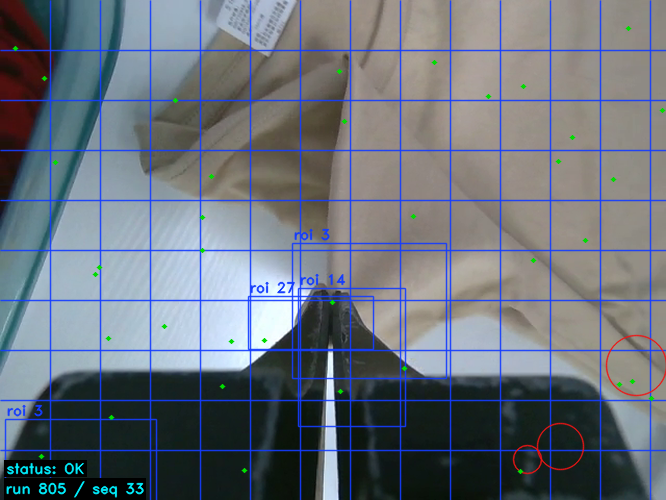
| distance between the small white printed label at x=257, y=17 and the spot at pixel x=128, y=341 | 19 cm |
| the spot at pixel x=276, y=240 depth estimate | 24 cm |
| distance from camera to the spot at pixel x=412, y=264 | 24 cm |
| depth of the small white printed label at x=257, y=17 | 20 cm |
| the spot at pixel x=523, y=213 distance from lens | 28 cm |
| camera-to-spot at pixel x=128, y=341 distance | 23 cm |
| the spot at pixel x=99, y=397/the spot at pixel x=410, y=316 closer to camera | the spot at pixel x=99, y=397 |
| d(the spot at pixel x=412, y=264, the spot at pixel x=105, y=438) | 22 cm |
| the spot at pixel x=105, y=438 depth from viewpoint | 3 cm |
